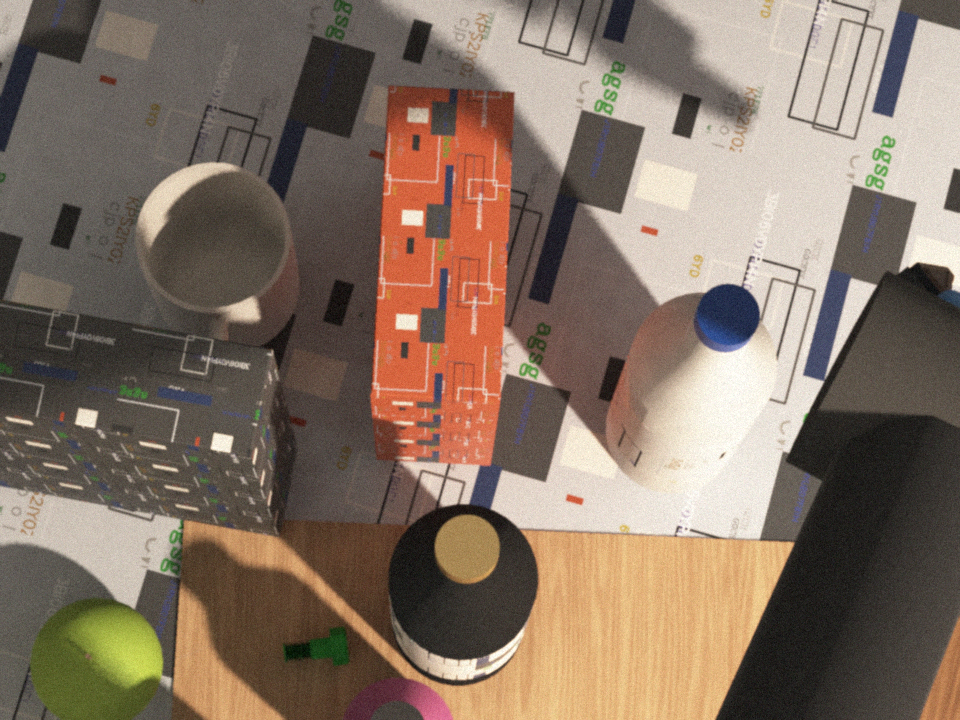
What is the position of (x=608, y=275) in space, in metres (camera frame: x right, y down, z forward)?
(0.076, -0.050, 1.591)

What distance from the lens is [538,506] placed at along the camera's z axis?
5.125ft

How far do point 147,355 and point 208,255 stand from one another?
0.30 m

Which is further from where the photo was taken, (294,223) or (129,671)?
(294,223)

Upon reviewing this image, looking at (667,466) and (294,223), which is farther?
(294,223)

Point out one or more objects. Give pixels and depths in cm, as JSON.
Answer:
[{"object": "box", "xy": [441, 274], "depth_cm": 138.7}]

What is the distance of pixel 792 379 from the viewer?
5.187 ft

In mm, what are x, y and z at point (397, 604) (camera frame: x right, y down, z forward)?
(-41, 123, 1356)

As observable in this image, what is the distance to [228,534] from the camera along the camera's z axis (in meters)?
1.55

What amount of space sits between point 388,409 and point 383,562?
0.17 meters

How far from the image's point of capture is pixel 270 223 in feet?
5.13

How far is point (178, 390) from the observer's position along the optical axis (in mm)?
1290

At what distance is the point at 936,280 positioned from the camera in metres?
1.32

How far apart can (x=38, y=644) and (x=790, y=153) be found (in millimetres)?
526

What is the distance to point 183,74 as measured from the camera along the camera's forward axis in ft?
5.29

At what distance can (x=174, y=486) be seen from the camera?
1.43 metres

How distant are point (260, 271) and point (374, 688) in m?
0.28
